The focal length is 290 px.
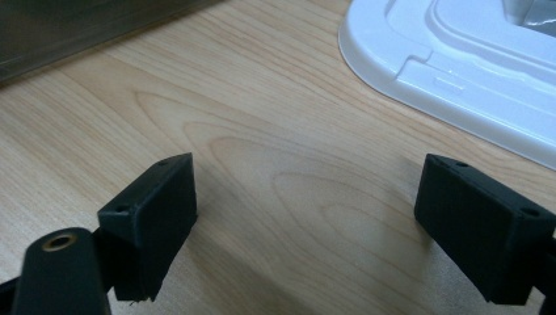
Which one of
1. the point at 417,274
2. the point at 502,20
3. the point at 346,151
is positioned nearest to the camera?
the point at 417,274

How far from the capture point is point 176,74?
0.135m

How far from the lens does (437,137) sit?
0.117 metres

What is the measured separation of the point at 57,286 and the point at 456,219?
88mm

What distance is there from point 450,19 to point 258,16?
0.312 feet

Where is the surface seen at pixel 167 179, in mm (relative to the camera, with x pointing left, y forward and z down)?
(28, 72, 6)

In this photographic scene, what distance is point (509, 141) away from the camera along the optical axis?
112 mm

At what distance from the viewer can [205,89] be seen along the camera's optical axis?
130mm

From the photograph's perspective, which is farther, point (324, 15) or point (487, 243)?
point (324, 15)

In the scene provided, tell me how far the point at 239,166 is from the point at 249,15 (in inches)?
3.59

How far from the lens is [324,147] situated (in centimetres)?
11.5

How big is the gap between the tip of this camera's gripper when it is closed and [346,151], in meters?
0.021

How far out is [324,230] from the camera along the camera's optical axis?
9.9 cm

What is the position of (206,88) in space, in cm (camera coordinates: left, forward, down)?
(3.2, 13.0, -3.1)

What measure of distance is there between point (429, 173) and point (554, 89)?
89 millimetres

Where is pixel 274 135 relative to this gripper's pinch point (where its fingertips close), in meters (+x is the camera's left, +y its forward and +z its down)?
(0.010, 0.005, -0.015)

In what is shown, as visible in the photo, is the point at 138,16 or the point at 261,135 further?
the point at 138,16

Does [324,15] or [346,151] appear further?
[324,15]

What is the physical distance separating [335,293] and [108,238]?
0.220 feet

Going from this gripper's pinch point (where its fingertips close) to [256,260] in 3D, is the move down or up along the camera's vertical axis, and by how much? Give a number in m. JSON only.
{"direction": "down", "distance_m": 0.028}

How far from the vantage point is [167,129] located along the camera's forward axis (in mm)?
120

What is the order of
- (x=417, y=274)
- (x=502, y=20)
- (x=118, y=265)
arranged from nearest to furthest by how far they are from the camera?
(x=118, y=265) < (x=417, y=274) < (x=502, y=20)

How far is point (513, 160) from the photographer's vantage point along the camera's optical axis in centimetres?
11.1

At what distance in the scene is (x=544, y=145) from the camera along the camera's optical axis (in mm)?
107

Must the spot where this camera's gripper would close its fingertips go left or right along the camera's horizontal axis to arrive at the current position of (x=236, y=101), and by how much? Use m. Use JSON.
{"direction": "left", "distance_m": 0.027}

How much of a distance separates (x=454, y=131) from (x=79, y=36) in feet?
0.596

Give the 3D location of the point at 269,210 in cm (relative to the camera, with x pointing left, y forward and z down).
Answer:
(0.3, 10.3, 1.9)
